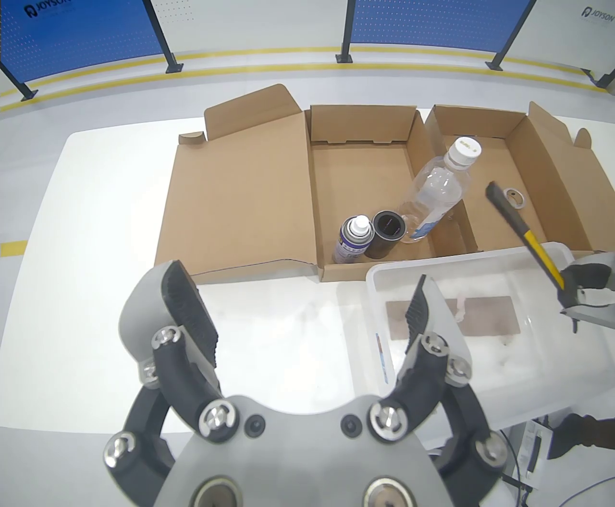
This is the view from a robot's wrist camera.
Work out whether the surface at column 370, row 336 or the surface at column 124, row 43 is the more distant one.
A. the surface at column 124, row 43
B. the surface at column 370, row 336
A.
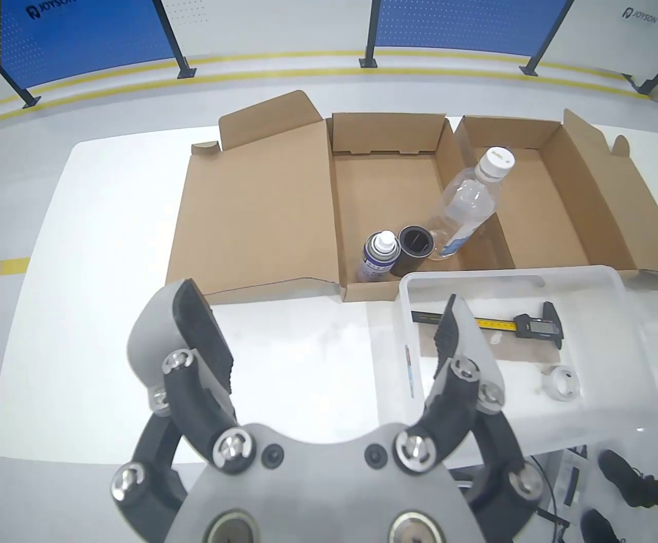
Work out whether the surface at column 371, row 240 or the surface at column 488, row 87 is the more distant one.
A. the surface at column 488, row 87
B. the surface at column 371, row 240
A.
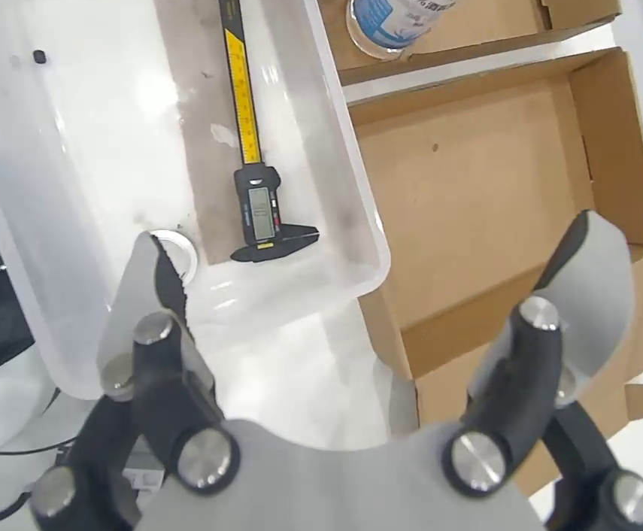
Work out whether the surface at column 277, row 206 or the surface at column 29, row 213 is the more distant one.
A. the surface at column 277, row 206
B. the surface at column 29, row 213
A.
